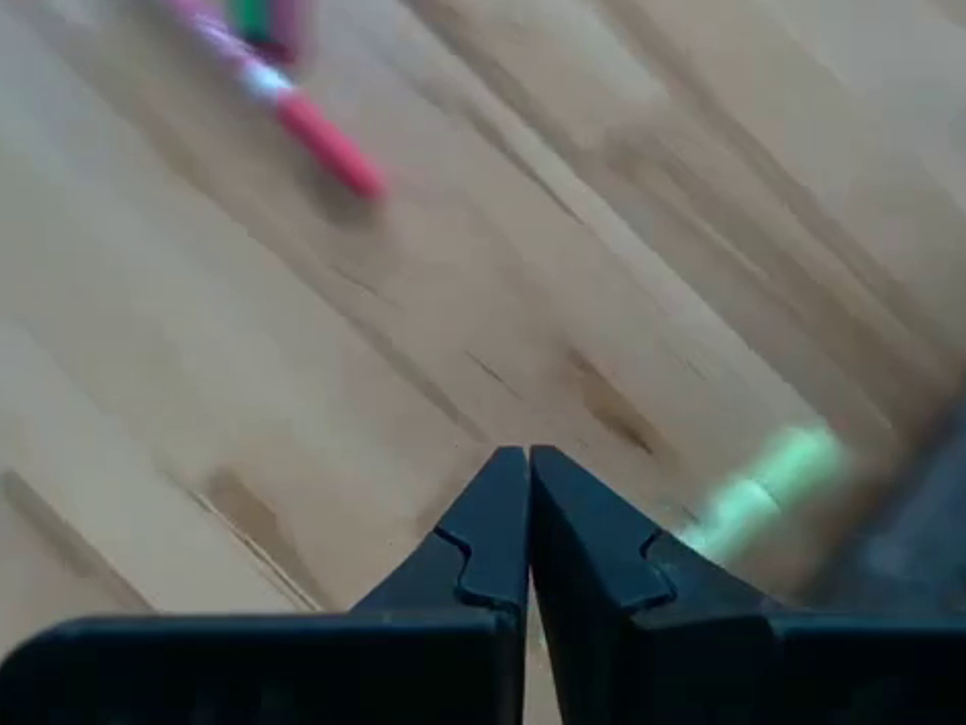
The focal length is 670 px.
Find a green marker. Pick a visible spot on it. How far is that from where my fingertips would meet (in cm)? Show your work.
Where the fingertips would meet: at (534, 470), depth: about 10.9 cm
Green marker: at (795, 468), depth: about 23.4 cm
Ahead = object depth - fingertip depth = 23.4 - 10.9 = 12.5 cm
Right of the fingertips: about 10.5 cm
Down from the fingertips: about 2.1 cm
Distance = sqrt(ahead^2 + right^2 + down^2) = sqrt(12.5^2 + 10.5^2 + 2.1^2) = 16.5 cm
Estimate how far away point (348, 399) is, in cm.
23.9
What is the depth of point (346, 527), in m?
0.24
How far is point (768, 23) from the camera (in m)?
0.23
